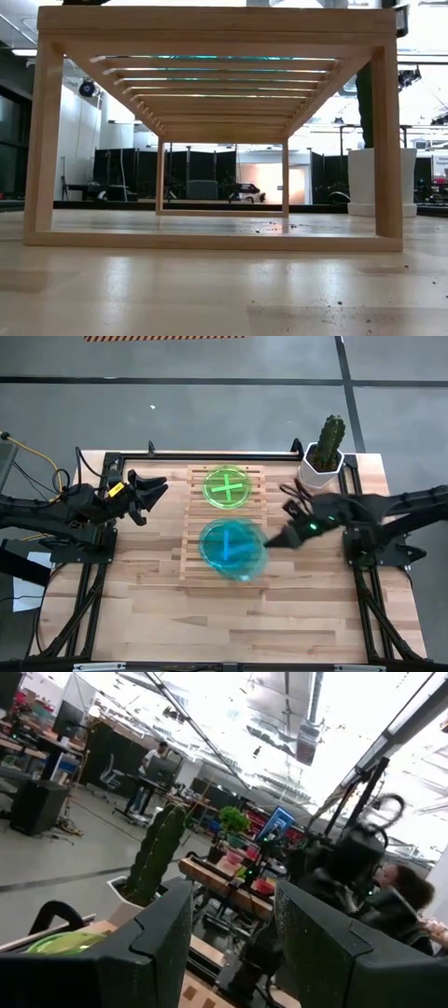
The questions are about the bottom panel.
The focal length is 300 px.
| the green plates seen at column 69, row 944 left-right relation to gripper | left |
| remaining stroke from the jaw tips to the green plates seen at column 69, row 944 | 19.0 centimetres |
